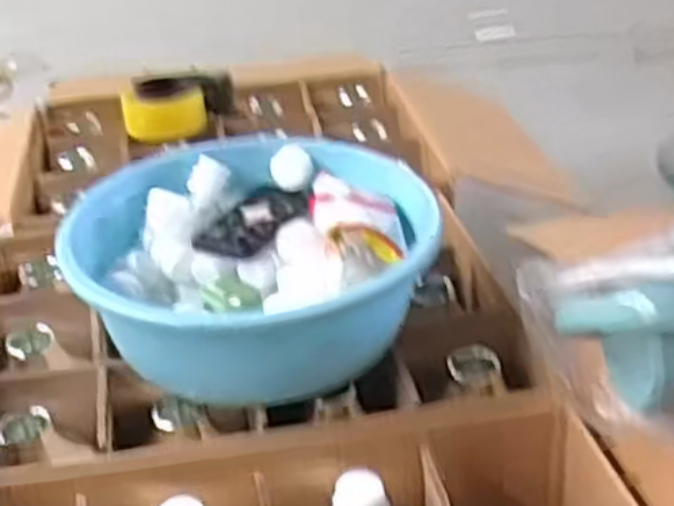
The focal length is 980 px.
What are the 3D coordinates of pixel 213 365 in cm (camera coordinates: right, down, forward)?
(-11.4, 10.4, 90.7)

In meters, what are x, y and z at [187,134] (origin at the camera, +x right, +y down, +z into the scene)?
(-0.228, -0.180, 1.493)

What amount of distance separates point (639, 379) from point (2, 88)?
89.47 inches

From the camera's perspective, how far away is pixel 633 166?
2.44 meters

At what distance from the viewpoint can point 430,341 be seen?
1.12 meters

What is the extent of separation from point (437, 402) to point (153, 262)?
0.33m

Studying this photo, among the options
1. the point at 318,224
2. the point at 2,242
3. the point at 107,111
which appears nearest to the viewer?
the point at 318,224

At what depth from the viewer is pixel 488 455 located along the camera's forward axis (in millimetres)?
944

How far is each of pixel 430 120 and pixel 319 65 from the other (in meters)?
0.21

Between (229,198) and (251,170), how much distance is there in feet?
0.16

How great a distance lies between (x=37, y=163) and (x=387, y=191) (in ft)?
2.26

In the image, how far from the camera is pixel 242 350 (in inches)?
35.45

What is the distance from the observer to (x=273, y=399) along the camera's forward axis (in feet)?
3.04

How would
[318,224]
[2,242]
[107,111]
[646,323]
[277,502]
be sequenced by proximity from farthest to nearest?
[107,111]
[2,242]
[318,224]
[277,502]
[646,323]

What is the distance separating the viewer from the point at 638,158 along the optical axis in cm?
243.7

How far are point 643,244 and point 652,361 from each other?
4.35 inches

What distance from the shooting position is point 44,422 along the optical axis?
943 mm

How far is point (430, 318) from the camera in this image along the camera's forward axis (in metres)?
1.12

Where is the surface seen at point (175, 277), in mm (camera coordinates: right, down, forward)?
(-170, 26, 1031)

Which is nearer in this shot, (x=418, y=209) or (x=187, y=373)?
(x=187, y=373)

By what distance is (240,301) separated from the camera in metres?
0.96

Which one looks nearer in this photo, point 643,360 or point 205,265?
point 643,360

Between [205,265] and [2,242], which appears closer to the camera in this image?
[205,265]
